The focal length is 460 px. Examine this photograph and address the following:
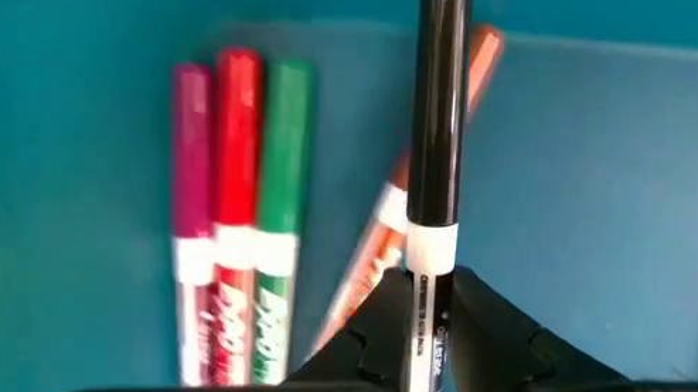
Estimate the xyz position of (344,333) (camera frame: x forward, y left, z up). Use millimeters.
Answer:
(73, 1, -22)

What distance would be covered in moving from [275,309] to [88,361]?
0.224 feet

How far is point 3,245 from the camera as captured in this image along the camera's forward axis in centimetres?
14.6

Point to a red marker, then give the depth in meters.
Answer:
[234,222], 0.126 meters

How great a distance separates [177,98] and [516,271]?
10.6 cm

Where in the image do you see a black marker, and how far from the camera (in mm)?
(432, 166), 89 mm

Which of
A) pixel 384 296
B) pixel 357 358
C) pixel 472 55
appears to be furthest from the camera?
pixel 472 55

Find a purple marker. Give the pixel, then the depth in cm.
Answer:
(191, 222), 12.7 cm

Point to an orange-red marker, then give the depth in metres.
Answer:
[382,222], 0.124 metres

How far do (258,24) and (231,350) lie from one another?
9.1 cm

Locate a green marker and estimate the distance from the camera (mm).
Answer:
(281, 222), 126 mm

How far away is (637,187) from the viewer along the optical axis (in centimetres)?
12.6

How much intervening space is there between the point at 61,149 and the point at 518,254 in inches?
5.35

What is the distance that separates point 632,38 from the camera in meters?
0.117

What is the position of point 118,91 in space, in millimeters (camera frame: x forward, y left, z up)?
(133, 63, 29)

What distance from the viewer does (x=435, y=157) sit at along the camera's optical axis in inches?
3.48

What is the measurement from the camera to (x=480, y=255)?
0.440ft

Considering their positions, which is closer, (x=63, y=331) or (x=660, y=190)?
(x=660, y=190)

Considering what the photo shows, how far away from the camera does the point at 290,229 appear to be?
12.7 cm

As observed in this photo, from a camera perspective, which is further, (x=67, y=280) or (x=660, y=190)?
(x=67, y=280)

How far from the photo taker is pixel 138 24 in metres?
0.129

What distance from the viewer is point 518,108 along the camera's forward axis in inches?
4.91
